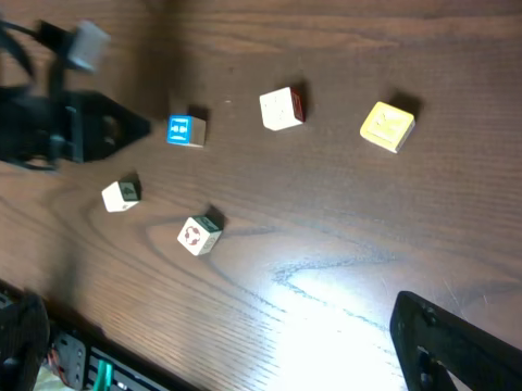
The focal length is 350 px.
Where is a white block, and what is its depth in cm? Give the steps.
Location: (199, 234)
Endpoints: (185, 224), (214, 246)
Apparent span = √((214 − 185)² + (246 − 224)²) = 36 px
Real span ≈ 3.9 cm
Distance from the camera = focal length × real span / apparent span = 350 × 3.9 / 36 = 37.9 cm
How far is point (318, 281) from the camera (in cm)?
33.4
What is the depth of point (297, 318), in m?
0.345
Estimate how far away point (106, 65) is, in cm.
48.7
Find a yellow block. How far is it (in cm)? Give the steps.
Location: (387, 125)
Endpoints: (368, 116), (407, 136)
Apparent span = √((407 − 368)² + (136 − 116)²) = 44 px
Real span ≈ 3.3 cm
Distance from the camera = focal length × real span / apparent span = 350 × 3.3 / 44 = 26.2 cm
